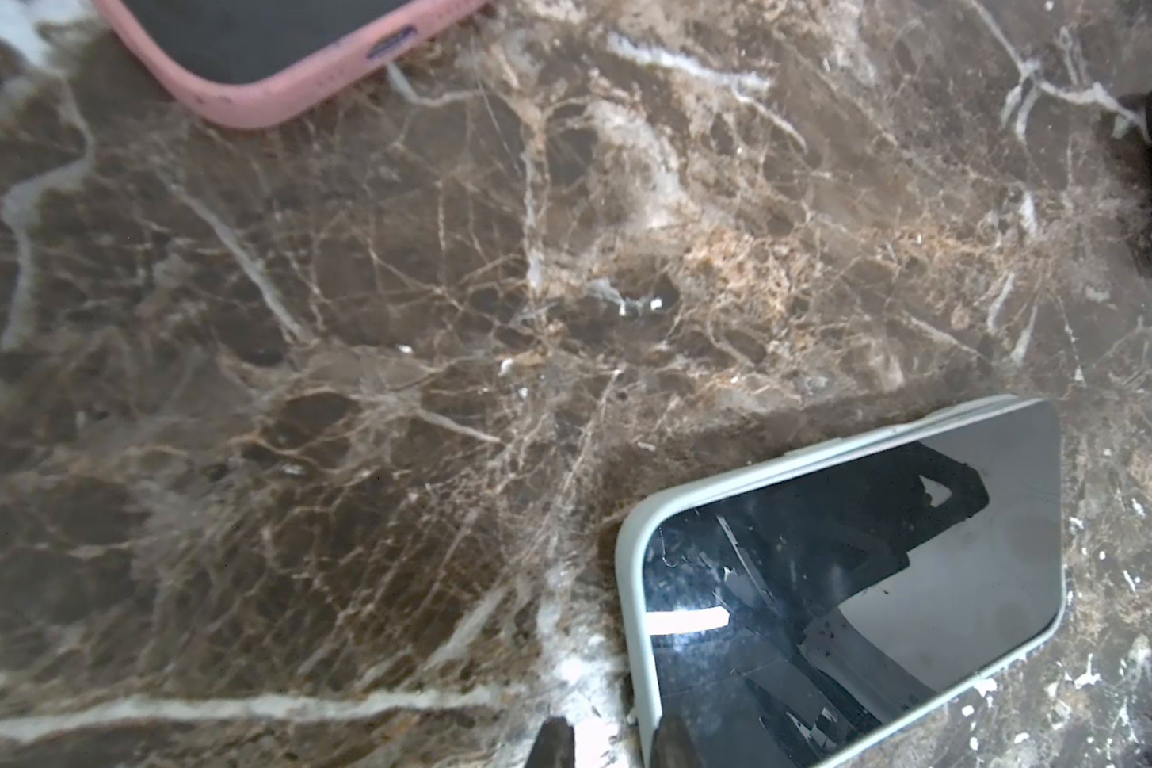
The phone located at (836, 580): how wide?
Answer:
Approx. 76 millimeters
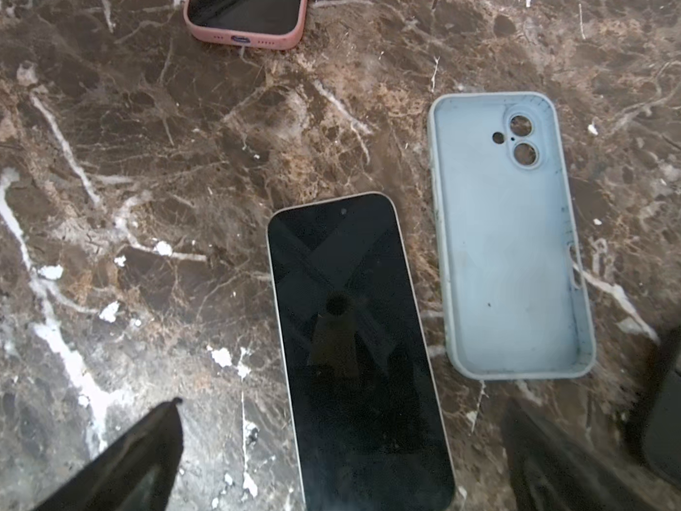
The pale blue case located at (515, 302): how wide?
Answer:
Approx. 77 millimeters
